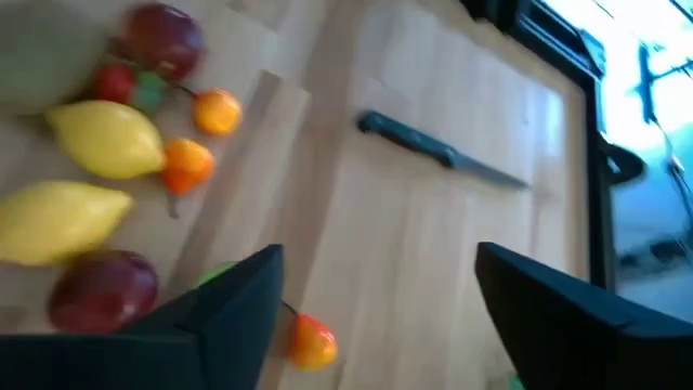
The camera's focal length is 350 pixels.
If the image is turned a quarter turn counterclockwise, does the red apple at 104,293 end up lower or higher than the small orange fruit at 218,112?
Lower
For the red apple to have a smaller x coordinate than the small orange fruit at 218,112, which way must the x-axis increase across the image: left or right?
Right
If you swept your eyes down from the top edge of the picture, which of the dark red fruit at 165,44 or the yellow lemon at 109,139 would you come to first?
The dark red fruit
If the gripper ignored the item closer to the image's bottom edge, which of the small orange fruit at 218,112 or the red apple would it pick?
The small orange fruit
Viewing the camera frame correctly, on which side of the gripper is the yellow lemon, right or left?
Left
